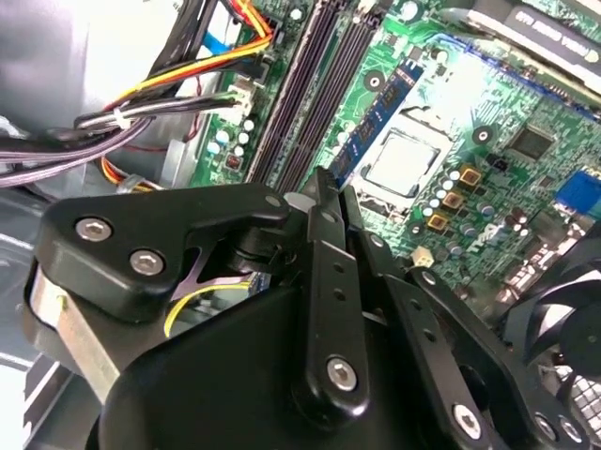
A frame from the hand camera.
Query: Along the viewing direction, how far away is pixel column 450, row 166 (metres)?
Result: Approximately 0.237 m.
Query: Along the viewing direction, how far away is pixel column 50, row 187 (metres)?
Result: Approximately 0.211 m.
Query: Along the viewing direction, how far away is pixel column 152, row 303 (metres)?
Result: Approximately 0.071 m.
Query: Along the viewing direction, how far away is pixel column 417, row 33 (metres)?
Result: Approximately 0.200 m.
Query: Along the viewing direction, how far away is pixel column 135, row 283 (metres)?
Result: Approximately 0.069 m.
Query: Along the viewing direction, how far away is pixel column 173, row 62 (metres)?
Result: Approximately 0.167 m.
